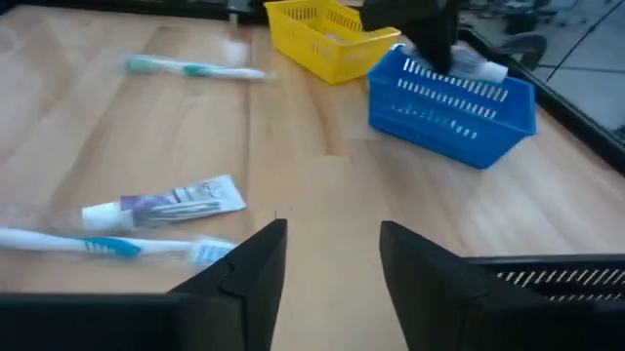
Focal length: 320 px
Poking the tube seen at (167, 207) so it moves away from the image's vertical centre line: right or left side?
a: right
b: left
a: right

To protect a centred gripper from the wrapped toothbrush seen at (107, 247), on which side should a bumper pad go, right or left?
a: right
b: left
b: left

